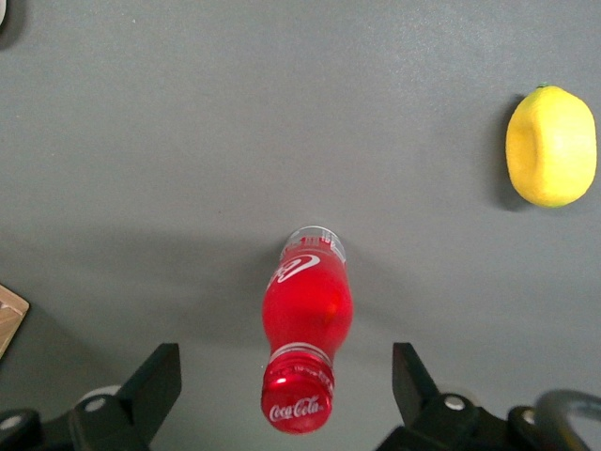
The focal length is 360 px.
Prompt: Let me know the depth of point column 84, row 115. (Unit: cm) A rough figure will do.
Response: 29 centimeters

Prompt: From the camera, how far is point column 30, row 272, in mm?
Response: 323 millimeters

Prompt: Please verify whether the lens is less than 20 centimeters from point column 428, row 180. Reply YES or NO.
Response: NO

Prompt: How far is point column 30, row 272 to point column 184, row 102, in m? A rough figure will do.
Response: 0.21 meters

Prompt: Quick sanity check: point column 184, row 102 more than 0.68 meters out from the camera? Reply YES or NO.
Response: NO

